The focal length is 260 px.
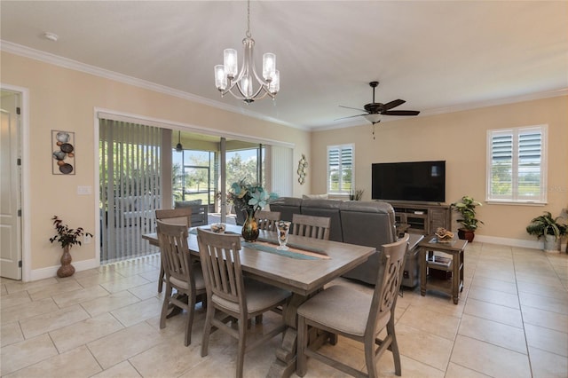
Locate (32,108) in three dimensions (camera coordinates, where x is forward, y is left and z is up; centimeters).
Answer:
(334, 318, 101)

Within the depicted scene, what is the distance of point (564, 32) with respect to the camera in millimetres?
2865

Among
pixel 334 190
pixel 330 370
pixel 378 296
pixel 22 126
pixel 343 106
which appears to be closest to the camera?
pixel 378 296

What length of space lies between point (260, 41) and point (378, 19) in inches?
50.0

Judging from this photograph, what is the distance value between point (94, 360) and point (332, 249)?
1.97 m

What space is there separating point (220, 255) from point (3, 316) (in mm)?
2495

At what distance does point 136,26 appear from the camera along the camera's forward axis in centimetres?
275

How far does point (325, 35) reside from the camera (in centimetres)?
289

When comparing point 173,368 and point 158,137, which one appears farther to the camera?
point 158,137

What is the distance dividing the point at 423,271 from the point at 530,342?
1004 millimetres

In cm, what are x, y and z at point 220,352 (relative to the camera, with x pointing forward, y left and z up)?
(205, 49, -127)

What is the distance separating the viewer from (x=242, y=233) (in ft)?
8.20

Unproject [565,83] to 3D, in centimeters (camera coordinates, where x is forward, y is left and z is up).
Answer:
(442, -470, 176)

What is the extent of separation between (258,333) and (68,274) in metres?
2.92

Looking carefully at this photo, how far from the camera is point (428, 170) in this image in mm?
5930

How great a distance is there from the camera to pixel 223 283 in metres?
1.83

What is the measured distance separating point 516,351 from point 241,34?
3.82 meters

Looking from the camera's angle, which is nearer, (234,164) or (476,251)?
(476,251)

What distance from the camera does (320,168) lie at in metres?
7.98

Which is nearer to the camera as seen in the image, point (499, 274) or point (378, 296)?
point (378, 296)

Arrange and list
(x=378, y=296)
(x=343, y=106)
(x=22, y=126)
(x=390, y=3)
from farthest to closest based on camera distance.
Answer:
(x=343, y=106) > (x=22, y=126) > (x=390, y=3) > (x=378, y=296)

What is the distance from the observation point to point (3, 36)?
2.97m

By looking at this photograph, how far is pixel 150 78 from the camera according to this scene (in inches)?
164
